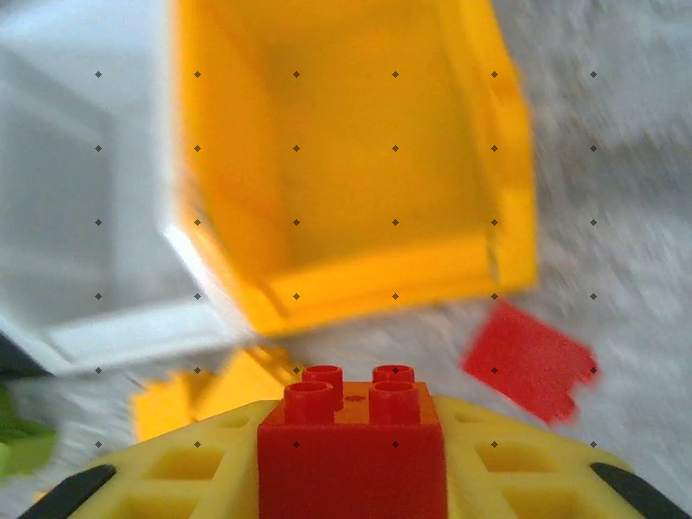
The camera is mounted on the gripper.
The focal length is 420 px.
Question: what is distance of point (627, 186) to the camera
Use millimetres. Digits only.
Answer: 185

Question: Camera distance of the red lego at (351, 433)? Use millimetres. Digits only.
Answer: 69

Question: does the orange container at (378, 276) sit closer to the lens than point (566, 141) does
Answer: Yep.

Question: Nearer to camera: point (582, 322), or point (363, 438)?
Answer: point (363, 438)

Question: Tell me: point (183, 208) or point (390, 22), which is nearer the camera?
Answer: point (183, 208)

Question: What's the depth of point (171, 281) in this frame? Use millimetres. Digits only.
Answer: 245

